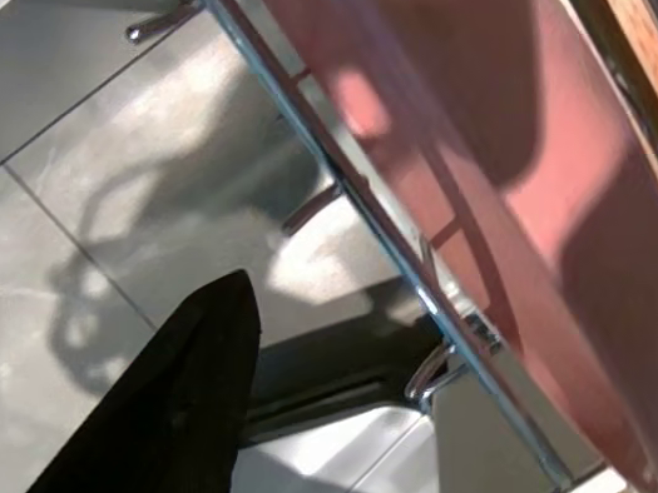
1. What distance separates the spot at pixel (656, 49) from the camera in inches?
7.8
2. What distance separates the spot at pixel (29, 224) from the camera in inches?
32.8
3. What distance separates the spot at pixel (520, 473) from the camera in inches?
10.3
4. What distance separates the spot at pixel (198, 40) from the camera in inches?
30.5
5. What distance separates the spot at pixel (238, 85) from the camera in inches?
31.0
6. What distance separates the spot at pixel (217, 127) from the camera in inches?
31.2
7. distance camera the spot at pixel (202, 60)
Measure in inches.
30.6
